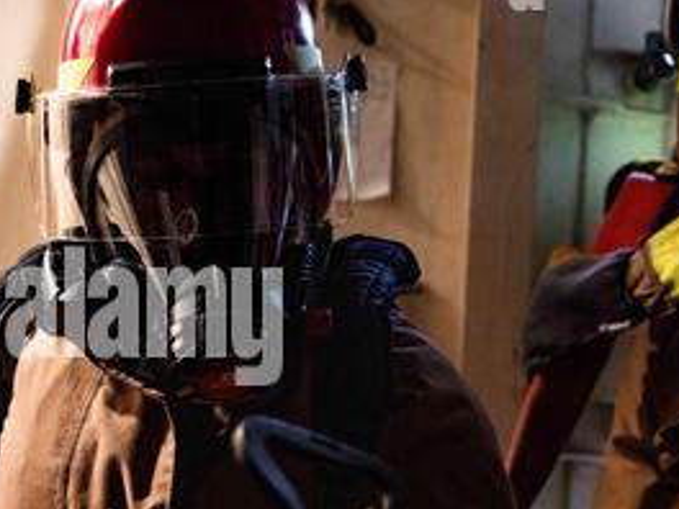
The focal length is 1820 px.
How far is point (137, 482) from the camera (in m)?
1.334
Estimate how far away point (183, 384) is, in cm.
129.6
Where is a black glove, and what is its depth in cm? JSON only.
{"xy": [579, 307], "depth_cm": 174.2}
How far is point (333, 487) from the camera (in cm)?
99.8
